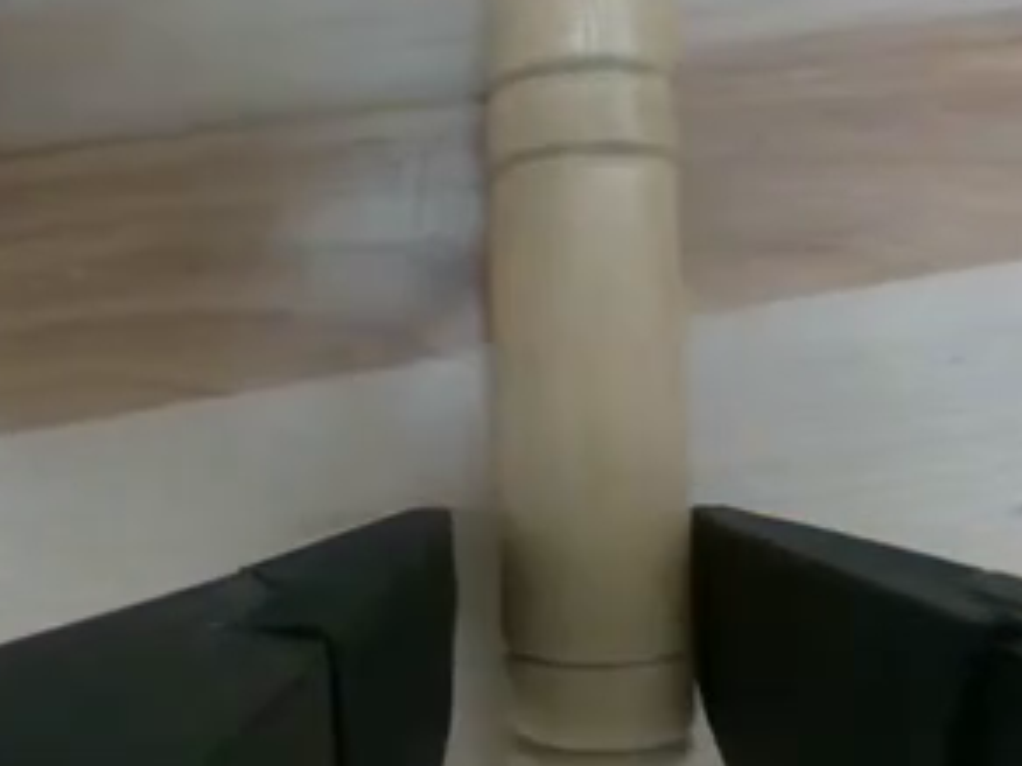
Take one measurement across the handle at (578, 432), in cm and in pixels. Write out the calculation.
Physical size ≈ 1.7 cm
Edge pixels: (493, 434), (682, 430)
Size in pixels = √((682 − 493)² + (434 − 430)²) = 189 px
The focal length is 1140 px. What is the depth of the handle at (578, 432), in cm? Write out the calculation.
Depth = focal length × physical size ÷ size in pixels = 1140 × 1.7 ÷ 189 = 10.3 cm
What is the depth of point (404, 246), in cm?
10.9
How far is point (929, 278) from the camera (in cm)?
11.1
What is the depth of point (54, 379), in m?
0.11
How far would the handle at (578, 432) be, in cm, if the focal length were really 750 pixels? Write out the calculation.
Depth = focal length × physical size ÷ size in pixels = 750 × 1.7 ÷ 189 = 6.7 cm
